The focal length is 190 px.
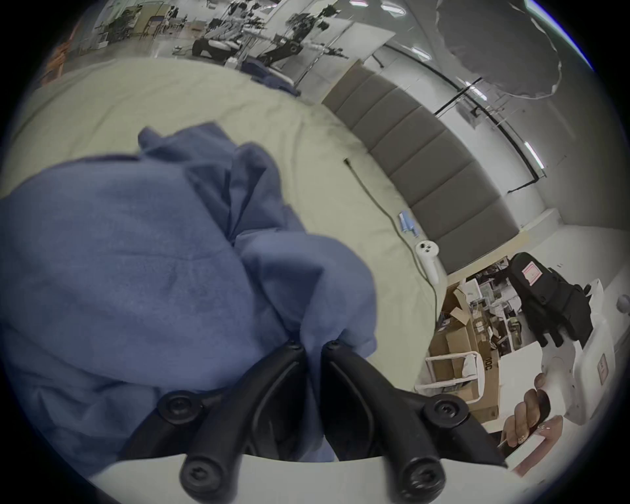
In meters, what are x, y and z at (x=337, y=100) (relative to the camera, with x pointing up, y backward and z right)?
(0.812, -0.776, 0.121)

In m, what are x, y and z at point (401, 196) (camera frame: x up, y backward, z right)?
(0.223, -0.667, 0.341)

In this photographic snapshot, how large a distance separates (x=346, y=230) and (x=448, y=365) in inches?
62.06

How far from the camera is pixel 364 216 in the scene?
0.356m

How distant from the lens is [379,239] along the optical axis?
0.345 m

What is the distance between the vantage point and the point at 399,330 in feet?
0.802

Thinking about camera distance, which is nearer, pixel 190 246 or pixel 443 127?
pixel 190 246

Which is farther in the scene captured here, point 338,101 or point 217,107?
point 338,101

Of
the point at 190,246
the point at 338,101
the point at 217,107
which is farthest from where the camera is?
the point at 338,101

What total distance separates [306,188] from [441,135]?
65.3 centimetres

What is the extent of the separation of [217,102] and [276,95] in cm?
34.8

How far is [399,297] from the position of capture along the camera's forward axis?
0.288 m

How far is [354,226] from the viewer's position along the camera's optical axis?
0.309m

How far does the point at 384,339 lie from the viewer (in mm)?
216

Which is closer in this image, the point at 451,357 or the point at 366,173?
the point at 366,173

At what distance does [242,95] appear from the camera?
0.339 meters

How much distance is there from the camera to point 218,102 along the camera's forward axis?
0.259m

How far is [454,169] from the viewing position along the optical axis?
1.687 feet

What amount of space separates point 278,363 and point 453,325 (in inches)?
65.78

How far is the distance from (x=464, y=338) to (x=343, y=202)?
1489 mm

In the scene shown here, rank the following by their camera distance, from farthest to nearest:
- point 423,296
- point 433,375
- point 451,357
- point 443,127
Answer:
point 433,375
point 451,357
point 443,127
point 423,296

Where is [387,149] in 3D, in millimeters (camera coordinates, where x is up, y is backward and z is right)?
(440, -677, 306)

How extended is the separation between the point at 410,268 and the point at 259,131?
41.4 cm
